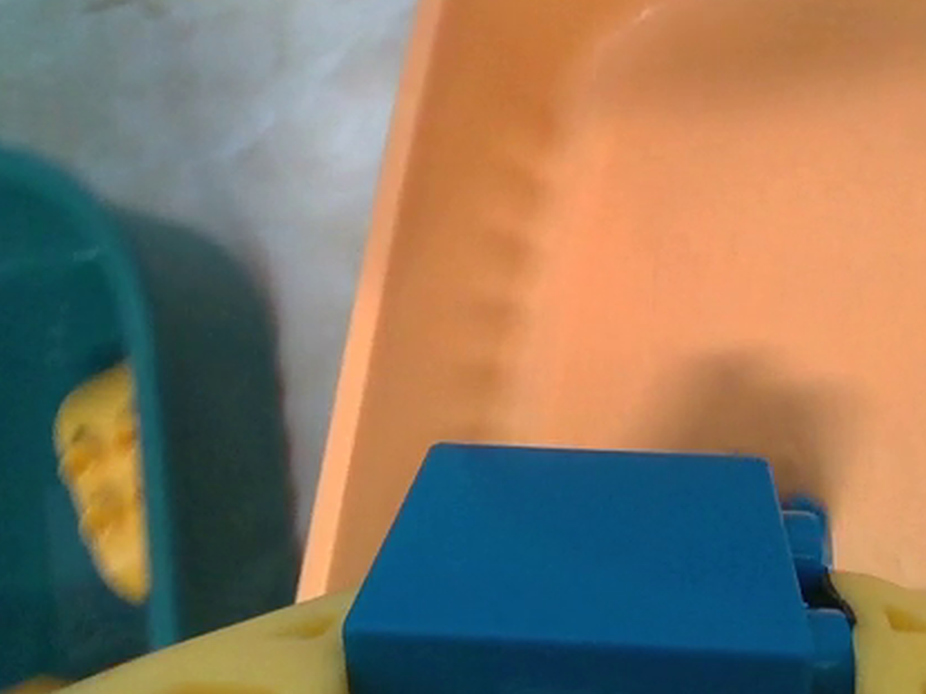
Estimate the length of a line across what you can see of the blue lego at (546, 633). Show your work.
Actual span ≈ 4.1 cm
Edges: (344, 633), (849, 633)
Span in pixels = 849 - 344 = 505 px
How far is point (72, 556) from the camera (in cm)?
25.0
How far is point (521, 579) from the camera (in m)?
0.070
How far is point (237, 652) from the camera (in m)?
0.073
